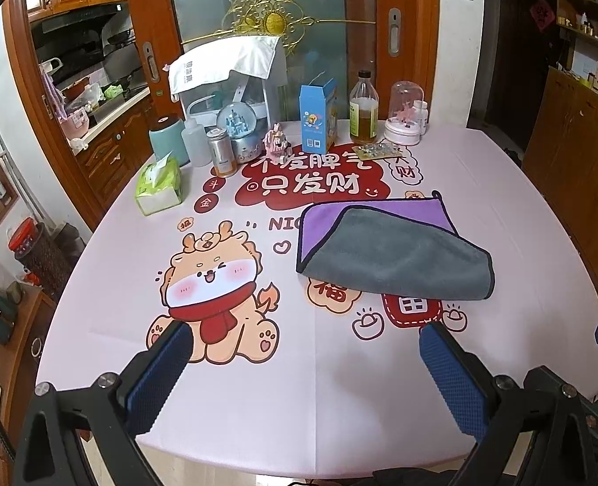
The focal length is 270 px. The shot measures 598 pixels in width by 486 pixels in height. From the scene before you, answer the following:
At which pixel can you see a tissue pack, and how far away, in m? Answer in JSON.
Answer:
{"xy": [159, 186], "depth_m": 0.528}

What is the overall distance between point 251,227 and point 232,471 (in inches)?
15.83

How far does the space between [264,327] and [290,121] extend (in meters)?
0.74

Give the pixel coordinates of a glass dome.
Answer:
(404, 115)

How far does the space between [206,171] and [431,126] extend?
0.71 meters

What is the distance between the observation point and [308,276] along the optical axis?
15.77 inches

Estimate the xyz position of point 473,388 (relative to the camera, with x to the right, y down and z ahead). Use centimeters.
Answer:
(5.4, 4.5, 6.2)

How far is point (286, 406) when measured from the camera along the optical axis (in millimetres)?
287

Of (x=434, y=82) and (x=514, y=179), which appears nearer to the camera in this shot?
(x=514, y=179)

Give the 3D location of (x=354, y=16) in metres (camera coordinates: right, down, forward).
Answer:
(0.161, -0.674, 0.582)

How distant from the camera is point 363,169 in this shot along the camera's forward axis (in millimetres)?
596

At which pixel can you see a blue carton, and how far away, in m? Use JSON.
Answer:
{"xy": [318, 120], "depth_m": 0.581}

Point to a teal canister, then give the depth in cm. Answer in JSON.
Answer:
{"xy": [166, 140], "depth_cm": 61.0}

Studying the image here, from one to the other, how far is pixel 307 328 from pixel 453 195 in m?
0.43

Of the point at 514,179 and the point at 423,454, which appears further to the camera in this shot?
the point at 514,179

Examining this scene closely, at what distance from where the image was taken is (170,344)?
8.9 cm

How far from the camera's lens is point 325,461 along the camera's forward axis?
0.24 m

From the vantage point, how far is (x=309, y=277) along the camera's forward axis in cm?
39.9

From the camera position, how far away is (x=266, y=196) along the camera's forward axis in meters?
0.55

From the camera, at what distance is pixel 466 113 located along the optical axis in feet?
2.40

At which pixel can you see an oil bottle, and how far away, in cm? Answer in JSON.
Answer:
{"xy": [365, 111], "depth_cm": 59.8}

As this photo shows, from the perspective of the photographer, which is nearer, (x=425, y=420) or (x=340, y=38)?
(x=425, y=420)

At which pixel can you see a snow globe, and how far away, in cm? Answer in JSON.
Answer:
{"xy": [241, 124], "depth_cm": 60.3}
